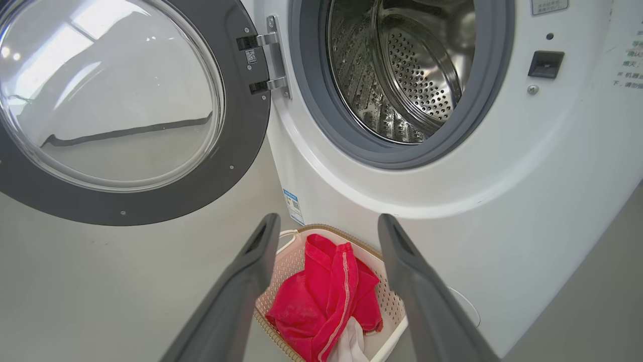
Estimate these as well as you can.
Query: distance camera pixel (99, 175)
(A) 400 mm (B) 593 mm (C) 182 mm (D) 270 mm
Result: (A) 400 mm
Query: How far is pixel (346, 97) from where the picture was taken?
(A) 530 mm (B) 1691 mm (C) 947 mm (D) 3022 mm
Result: (A) 530 mm
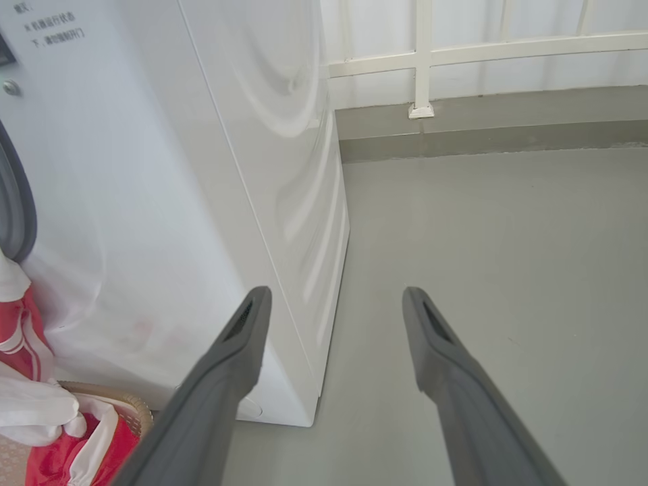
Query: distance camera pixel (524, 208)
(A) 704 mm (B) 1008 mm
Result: (A) 704 mm
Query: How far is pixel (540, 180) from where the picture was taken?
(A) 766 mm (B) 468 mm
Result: (A) 766 mm
